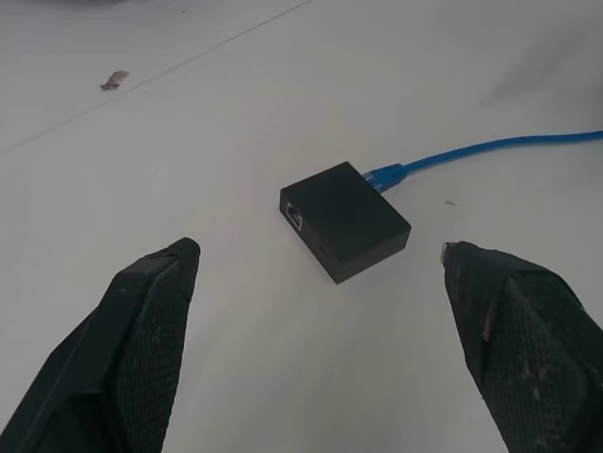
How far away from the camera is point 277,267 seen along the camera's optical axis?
218mm

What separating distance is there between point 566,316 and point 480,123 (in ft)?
0.82

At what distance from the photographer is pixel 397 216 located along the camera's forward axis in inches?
8.60

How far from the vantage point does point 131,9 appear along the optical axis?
0.39 m

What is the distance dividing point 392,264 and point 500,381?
0.15 m

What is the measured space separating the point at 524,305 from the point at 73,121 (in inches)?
12.01

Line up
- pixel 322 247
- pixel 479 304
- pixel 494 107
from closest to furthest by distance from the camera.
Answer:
pixel 479 304 < pixel 322 247 < pixel 494 107

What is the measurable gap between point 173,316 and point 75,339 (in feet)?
0.07

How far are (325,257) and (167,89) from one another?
0.19m

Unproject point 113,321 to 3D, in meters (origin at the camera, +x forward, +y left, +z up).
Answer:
(0.065, 0.029, -0.015)

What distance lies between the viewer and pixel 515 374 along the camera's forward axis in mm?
72

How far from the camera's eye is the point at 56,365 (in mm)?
61

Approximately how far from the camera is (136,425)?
65 millimetres

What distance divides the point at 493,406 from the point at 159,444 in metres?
0.06

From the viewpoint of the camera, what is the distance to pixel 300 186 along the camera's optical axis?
0.743 feet

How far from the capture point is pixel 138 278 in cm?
7.5

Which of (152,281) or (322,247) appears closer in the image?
(152,281)

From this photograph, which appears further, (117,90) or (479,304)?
(117,90)

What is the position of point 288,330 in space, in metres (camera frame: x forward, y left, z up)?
(0.195, 0.006, -0.047)

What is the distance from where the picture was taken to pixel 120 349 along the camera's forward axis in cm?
6.1

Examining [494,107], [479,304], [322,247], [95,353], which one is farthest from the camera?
[494,107]

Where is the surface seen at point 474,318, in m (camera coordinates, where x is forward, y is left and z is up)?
(0.087, -0.034, -0.018)
